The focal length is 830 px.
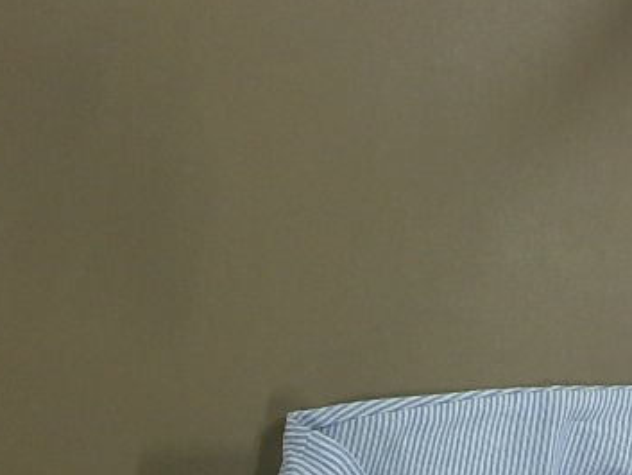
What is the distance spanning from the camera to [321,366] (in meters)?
0.315

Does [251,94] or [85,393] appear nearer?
[85,393]

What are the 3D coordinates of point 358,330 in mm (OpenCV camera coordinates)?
(17, 36, 322)

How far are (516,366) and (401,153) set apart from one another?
99mm

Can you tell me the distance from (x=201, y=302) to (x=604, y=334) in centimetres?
16.9

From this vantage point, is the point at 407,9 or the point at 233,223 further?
the point at 407,9

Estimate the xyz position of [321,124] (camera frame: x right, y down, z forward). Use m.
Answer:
(0.002, -0.045, 0.341)

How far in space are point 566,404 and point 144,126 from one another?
199 mm

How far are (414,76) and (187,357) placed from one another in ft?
0.501

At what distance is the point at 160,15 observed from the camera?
0.338 meters

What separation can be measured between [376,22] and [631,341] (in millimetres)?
174

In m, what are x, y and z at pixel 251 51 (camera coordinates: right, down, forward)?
(-0.026, -0.075, 0.343)

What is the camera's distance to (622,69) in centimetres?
38.4

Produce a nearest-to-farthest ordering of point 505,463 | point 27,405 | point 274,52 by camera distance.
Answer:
1. point 27,405
2. point 505,463
3. point 274,52

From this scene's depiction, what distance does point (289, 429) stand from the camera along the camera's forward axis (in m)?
0.296

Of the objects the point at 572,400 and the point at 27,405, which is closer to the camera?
the point at 27,405

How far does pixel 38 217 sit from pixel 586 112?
23.6cm

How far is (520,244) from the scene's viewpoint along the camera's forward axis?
348mm

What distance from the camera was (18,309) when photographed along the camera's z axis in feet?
0.970

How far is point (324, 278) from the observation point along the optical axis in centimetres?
32.4

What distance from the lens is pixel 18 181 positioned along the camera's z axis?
308 mm

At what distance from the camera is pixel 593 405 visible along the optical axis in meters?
0.333

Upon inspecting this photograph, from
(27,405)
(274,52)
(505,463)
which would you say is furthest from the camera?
(274,52)
